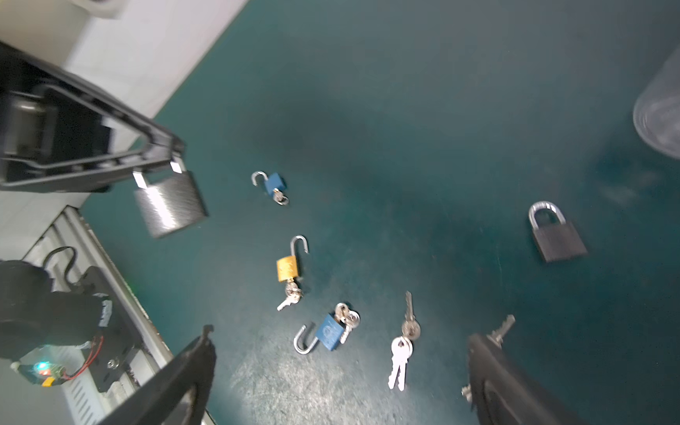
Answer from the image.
For pixel x=291, y=36 versus the smaller open blue padlock near x=273, y=185, the deeper object is pixel x=291, y=36.
Pixel x=216, y=88 sits 54.2 cm from the camera.
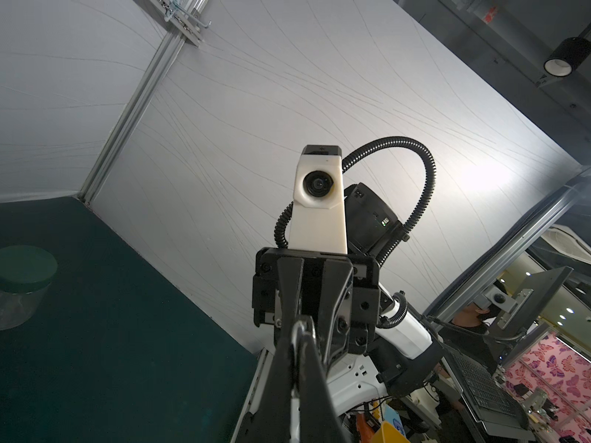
For the lidded jar near x=9, y=287 versus pixel x=307, y=25, the deeper object is pixel x=307, y=25.
Pixel x=458, y=387 sits 60.3 cm from the camera.
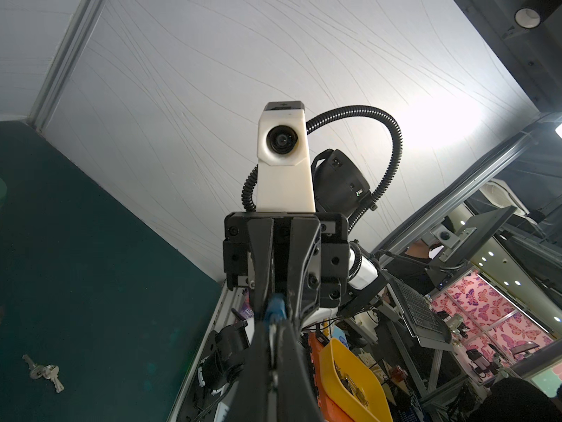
For pixel x=302, y=147 versus pixel x=307, y=20, the deeper object is pixel x=307, y=20.
Pixel x=252, y=66 sits 60.9 cm from the camera.
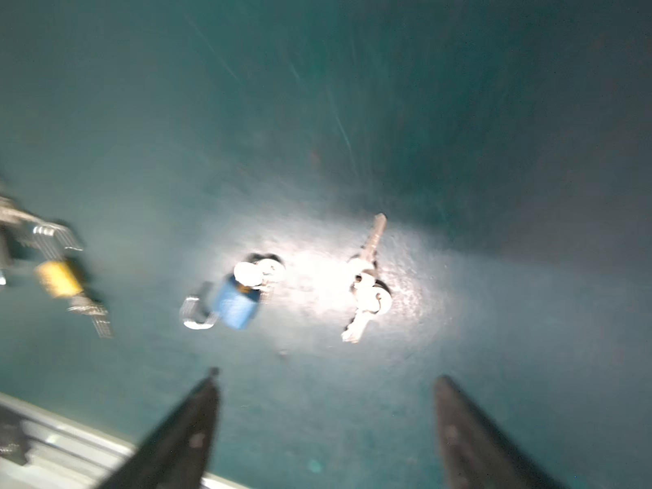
For the loose keys near x=366, y=283 versus pixel x=7, y=294, the deeper object is pixel x=7, y=294.
Pixel x=128, y=350 sits 22.6 cm from the camera.
